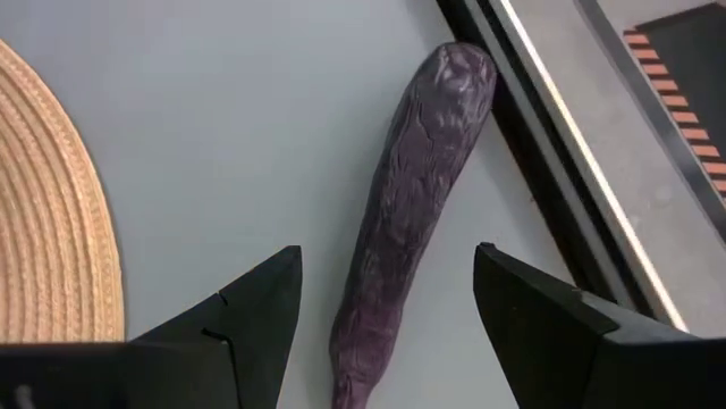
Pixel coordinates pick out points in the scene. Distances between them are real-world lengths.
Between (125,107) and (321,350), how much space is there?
0.460 feet

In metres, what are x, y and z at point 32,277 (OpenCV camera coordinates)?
(-0.127, 0.030, 0.141)

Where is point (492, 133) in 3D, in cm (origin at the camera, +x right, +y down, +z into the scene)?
(6.7, -3.4, 18.6)

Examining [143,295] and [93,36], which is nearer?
[143,295]

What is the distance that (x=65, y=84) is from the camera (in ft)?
0.549

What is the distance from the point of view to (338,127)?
17.7 centimetres

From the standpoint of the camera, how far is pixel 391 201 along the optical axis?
141 mm

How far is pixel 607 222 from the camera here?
6.28 inches

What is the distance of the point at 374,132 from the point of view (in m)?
0.179

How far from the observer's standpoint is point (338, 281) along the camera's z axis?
0.159 meters

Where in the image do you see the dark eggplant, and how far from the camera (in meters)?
(411, 205), 0.140 meters

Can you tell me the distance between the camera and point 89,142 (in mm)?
162

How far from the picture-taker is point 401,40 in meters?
0.195

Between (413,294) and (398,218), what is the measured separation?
41 mm

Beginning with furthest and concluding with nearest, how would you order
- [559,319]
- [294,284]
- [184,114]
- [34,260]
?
[184,114], [34,260], [294,284], [559,319]

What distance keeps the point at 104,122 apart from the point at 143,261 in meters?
0.067

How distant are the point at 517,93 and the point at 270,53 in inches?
4.85
